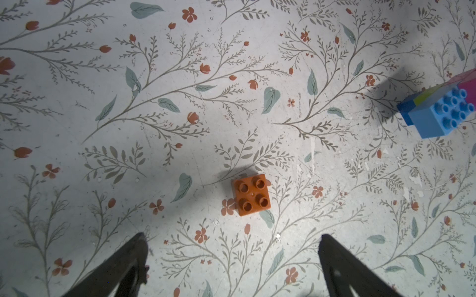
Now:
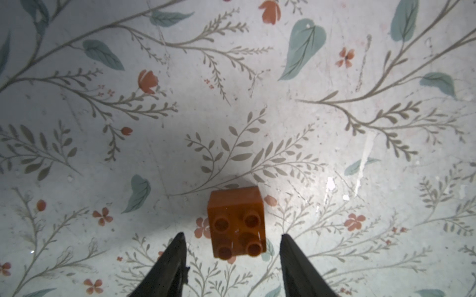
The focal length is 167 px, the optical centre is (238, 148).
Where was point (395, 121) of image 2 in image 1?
[322, 131]
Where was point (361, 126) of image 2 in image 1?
[306, 134]
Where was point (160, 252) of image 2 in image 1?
[197, 231]
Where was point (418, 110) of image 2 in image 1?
[330, 125]
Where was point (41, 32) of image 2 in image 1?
[135, 95]
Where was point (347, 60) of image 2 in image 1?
[292, 103]
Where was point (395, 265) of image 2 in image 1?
[349, 220]
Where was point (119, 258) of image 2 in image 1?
[165, 241]
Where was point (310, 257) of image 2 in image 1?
[297, 220]
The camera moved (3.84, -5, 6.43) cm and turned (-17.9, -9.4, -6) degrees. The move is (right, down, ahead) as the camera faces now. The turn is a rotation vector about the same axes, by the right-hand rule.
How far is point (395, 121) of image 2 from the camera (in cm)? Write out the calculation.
Same point in image 1: (322, 131)
Lens distortion: small
With the camera's turn undone = (322, 131) rotated by (17.9, 9.4, 6) degrees = (374, 82)
Parallax in y = 82 − 121 = -39 px
Pixels from centre = 82 − 148 = -66 px
Depth = (focal length × move down − pixels from centre × move ahead) ÷ parallax = (167 × (-5) − (-66) × 6.43) ÷ (-39) = (-835 − (-424.38)) ÷ (-39) = -410.62 ÷ (-39) = 10.5 cm
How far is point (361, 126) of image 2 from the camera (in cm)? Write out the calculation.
Same point in image 1: (306, 134)
Lens distortion: small
With the camera's turn undone = (306, 134) rotated by (17.9, 9.4, 6) degrees = (352, 85)
Parallax in y = 85 − 126 = -41 px
Pixels from centre = 85 − 148 = -63 px
Depth = (focal length × move down − pixels from centre × move ahead) ÷ parallax = (167 × (-5) − (-63) × 6.43) ÷ (-41) = (-835 − (-405.09)) ÷ (-41) = -429.91 ÷ (-41) = 10.5 cm
